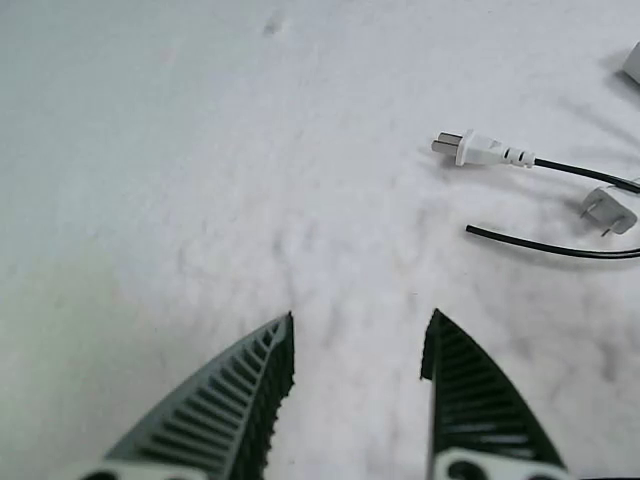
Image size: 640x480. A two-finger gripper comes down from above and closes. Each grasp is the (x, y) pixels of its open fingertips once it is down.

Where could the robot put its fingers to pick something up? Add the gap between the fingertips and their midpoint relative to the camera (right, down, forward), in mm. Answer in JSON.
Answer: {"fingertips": [[467, 202], [491, 125]], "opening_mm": 57, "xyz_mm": [86, -43, 246]}

